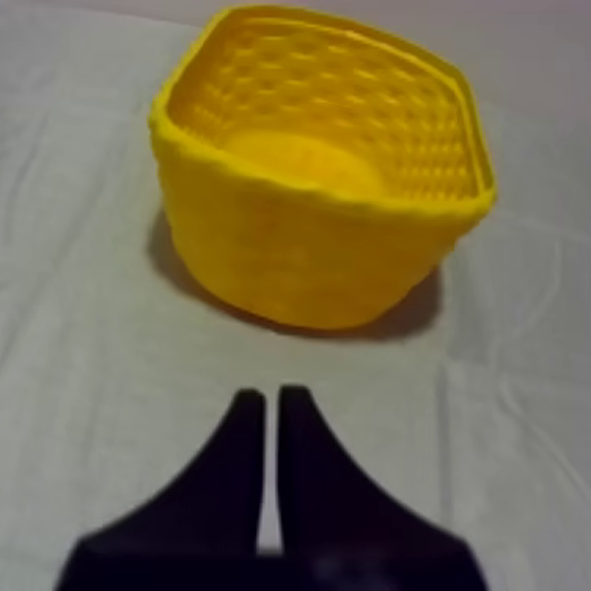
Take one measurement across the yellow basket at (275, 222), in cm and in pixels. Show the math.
Physical size ≈ 16.4 cm
Edge pixels: (152, 117), (474, 224)
Size in the image = √((474 - 152)² + (224 - 117)²) = 339 px
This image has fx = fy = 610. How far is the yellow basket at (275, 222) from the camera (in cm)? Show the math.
Distance from the camera = focal length · physical size / size in the image = 610 · 16.4 / 339 = 29.5 cm
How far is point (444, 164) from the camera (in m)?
0.387
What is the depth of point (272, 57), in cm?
42.2
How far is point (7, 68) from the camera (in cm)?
47.3
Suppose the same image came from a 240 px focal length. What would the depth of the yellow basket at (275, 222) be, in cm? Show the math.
Distance from the camera = focal length · physical size / size in the image = 240 · 16.4 / 339 = 11.6 cm
